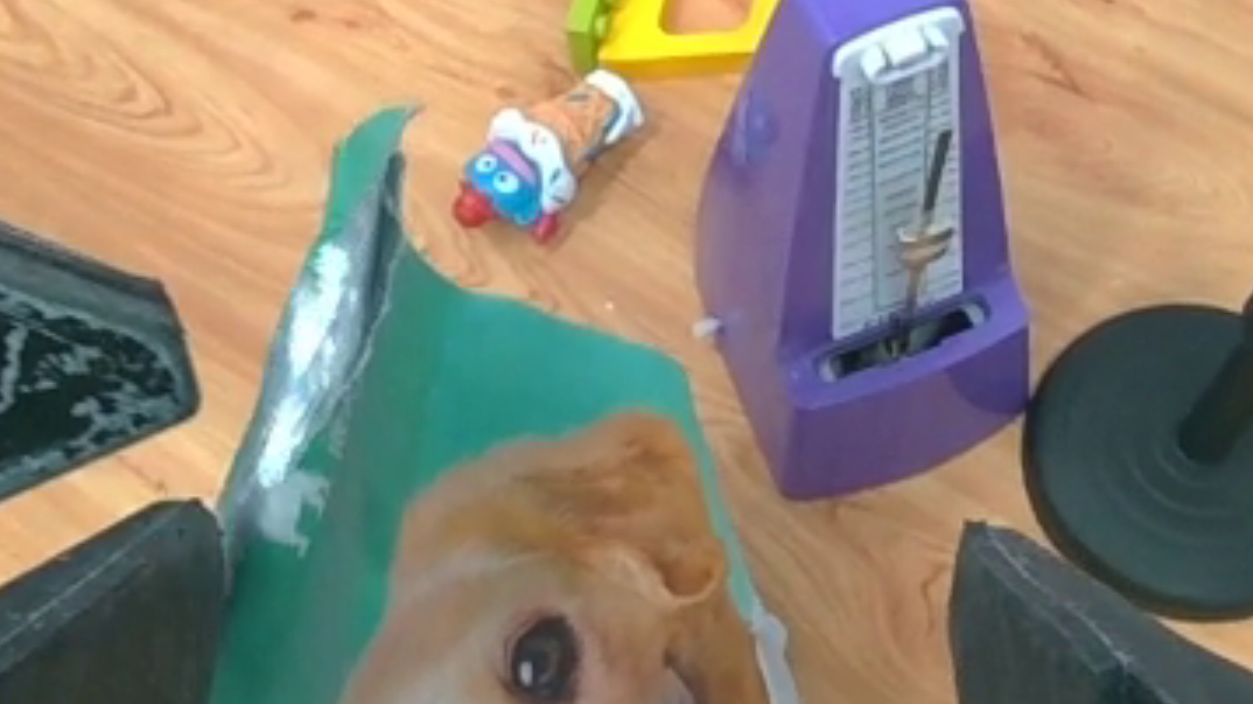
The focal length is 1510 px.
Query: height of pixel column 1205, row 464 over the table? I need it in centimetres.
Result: 1.9
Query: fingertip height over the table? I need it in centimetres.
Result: 35.4
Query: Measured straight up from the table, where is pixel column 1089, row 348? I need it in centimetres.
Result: 1.6
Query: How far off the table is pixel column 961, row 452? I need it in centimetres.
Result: 0.0
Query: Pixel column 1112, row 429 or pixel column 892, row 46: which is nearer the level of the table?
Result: pixel column 1112, row 429
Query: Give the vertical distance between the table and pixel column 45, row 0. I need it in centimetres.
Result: 0.0
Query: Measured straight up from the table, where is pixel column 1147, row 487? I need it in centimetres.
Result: 1.7
